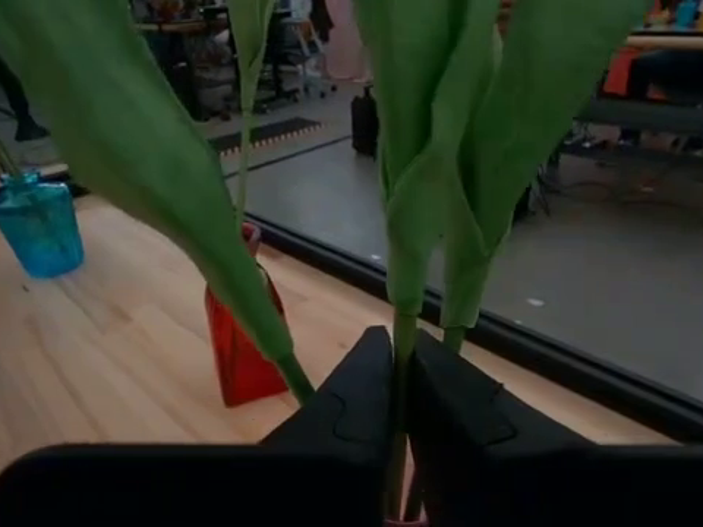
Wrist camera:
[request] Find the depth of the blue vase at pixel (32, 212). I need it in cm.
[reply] approximately 43.1 cm
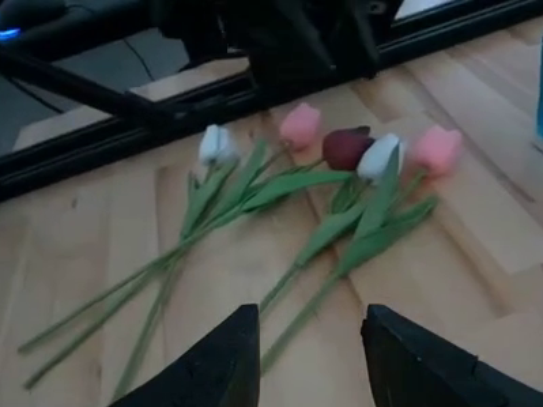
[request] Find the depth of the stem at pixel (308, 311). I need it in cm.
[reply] approximately 29.8 cm
